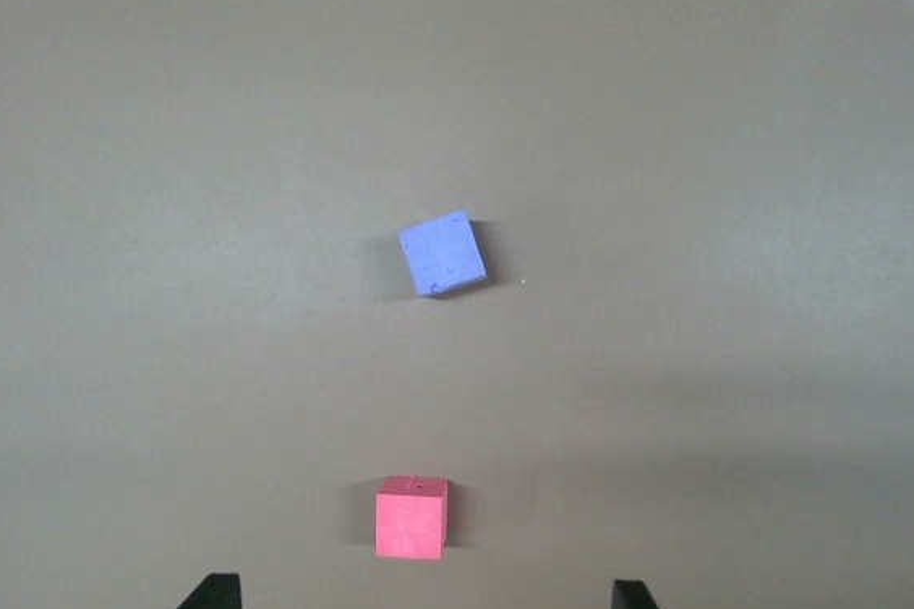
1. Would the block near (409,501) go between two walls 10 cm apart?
Yes.
